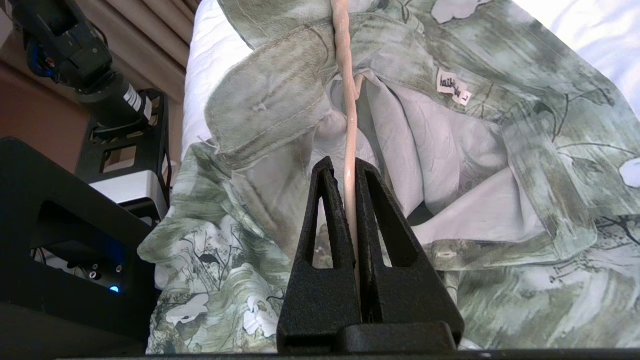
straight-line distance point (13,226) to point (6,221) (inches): 0.3
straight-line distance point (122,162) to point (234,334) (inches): 16.1
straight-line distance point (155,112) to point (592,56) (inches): 25.6
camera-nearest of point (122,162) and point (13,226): point (13,226)
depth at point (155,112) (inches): 24.0
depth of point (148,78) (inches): 58.2
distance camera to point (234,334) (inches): 11.5
